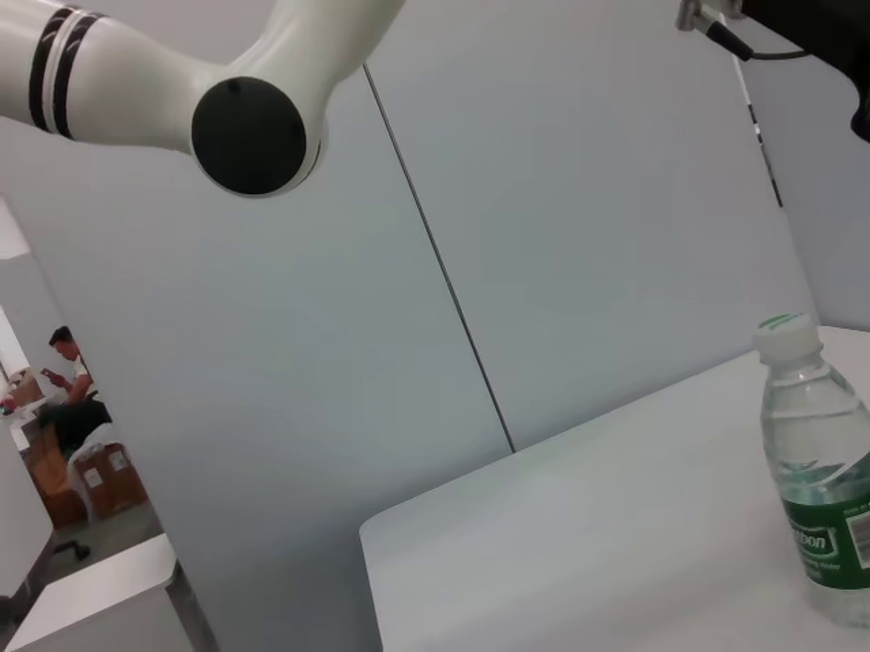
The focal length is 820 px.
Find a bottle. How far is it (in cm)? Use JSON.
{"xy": [813, 414], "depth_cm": 44.4}
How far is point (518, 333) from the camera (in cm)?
95.3
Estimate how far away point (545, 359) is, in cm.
96.1
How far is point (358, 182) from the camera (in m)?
0.905
